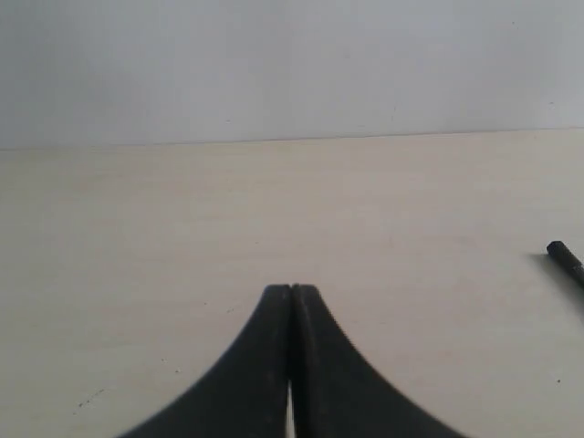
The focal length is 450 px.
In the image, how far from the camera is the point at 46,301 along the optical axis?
15.46 inches

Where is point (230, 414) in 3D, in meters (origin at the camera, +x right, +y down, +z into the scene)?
(-0.008, 0.030, 0.063)

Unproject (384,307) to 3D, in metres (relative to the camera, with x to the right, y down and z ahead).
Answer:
(0.079, 0.090, 0.376)

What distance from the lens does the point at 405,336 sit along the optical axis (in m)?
0.349

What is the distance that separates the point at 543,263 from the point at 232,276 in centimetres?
28.8

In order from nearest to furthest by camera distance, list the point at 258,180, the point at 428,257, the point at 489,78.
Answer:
1. the point at 428,257
2. the point at 258,180
3. the point at 489,78

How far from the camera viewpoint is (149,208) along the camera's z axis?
51.8 centimetres

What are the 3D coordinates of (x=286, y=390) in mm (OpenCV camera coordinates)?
(-1, 32, 76)

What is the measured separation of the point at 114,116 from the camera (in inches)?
25.04

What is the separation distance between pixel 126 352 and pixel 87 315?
60mm

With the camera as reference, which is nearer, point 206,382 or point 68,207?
point 206,382

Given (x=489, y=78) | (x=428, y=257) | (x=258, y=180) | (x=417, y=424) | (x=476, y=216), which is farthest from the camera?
(x=489, y=78)

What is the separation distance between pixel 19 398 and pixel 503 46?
66.3cm

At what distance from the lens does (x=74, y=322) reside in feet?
1.217

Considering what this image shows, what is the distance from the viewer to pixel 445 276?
0.407 meters

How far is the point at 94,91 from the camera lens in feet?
2.015

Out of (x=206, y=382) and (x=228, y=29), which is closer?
(x=206, y=382)

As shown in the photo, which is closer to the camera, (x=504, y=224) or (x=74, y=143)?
(x=504, y=224)

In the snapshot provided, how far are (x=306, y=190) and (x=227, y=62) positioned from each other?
0.682 ft

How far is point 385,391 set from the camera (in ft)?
0.234

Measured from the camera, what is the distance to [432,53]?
616mm

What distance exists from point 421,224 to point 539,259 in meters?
0.112

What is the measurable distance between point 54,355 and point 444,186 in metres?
0.438
